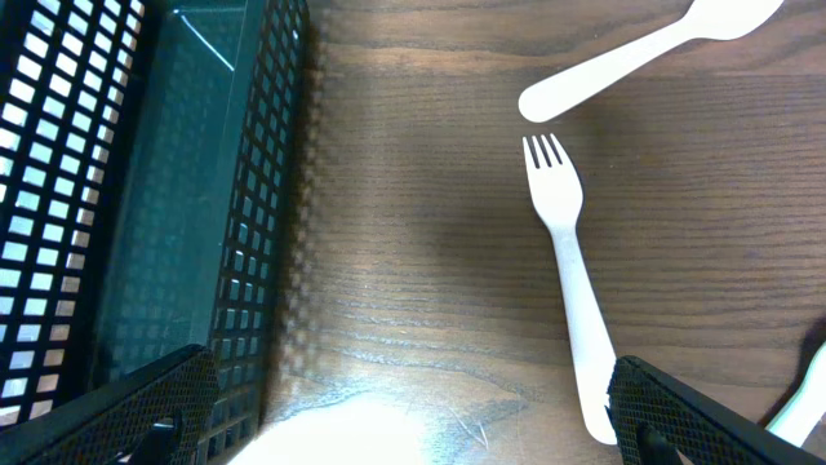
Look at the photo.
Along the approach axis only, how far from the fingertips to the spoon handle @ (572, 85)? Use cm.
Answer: 18 cm forward.
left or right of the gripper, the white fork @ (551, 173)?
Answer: Right, judging by the image.
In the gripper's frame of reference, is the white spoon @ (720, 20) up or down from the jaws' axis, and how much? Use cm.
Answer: Move 8 cm up.
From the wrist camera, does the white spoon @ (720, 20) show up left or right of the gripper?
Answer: Pretty sure it's right.
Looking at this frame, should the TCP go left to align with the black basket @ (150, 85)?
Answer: yep
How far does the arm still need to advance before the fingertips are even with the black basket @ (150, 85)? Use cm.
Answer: Approximately 20 cm.
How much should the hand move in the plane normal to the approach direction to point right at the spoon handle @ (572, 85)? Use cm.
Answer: It's 9 cm right and 5 cm up.
